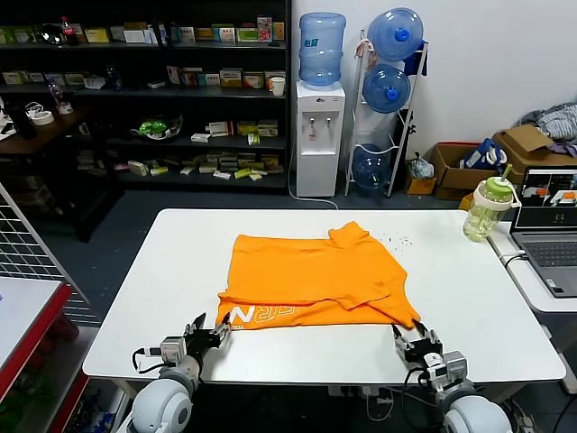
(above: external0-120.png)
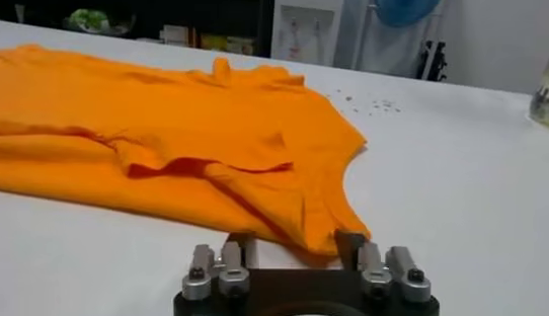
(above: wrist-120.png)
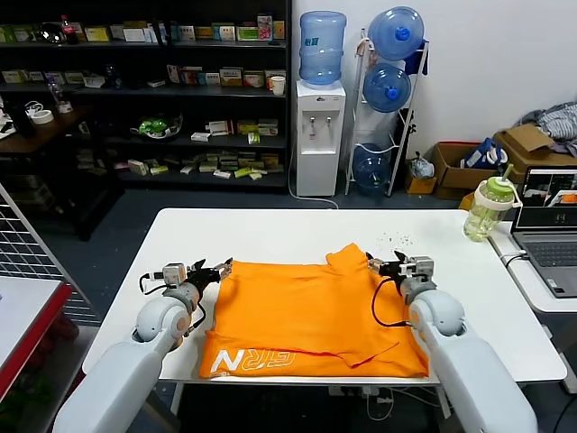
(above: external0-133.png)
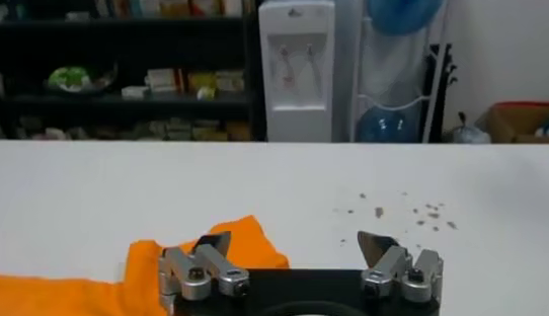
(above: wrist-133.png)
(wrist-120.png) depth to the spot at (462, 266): 22 centimeters
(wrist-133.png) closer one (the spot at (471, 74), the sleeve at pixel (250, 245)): the sleeve at pixel (250, 245)
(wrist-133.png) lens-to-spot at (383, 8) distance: 119 centimeters
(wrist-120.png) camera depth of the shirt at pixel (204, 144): 31 centimeters
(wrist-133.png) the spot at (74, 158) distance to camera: 49 centimeters
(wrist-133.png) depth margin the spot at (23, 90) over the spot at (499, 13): 38 centimeters
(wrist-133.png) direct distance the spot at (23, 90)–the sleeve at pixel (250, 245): 210 centimeters
